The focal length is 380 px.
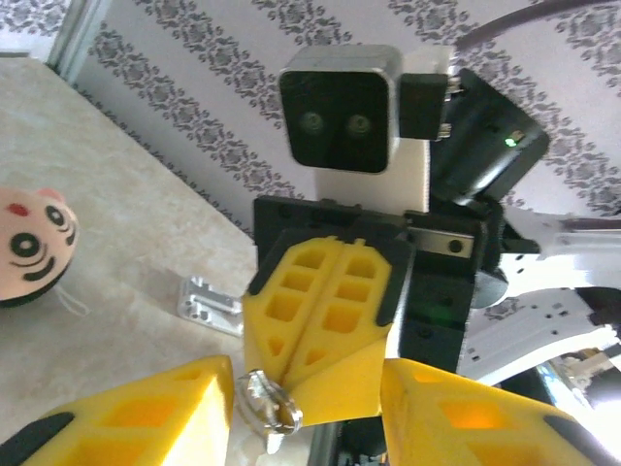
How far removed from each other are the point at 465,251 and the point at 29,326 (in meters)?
0.387

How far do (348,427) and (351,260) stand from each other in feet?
1.457

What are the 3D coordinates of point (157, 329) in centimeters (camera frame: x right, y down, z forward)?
(-17.1, 10.9, 44.5)

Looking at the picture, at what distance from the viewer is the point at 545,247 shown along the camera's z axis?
284 millimetres

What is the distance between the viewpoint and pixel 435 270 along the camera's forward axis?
0.554 feet

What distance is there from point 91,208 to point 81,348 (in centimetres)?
20.9

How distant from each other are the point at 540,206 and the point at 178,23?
0.720m

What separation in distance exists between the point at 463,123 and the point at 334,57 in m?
0.100

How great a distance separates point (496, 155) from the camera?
20.6cm

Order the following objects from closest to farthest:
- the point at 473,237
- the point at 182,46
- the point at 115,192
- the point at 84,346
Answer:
the point at 473,237 < the point at 84,346 < the point at 115,192 < the point at 182,46

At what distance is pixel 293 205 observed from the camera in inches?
6.70

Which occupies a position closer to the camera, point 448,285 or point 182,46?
point 448,285

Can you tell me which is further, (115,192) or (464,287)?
(115,192)

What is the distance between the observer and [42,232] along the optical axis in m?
0.327

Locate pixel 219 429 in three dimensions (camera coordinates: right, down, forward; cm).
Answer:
(-1.9, 4.3, 8.4)

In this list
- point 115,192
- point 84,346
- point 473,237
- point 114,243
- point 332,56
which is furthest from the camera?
point 115,192

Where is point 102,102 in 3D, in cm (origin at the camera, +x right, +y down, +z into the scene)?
(-39.8, -26.4, 74.6)

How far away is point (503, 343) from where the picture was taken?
431 mm

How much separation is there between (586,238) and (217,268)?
1.525 ft

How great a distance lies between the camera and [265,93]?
26.86 inches

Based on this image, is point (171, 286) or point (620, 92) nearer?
point (171, 286)

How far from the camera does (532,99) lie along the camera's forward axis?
614 mm

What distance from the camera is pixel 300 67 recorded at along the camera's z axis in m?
0.134
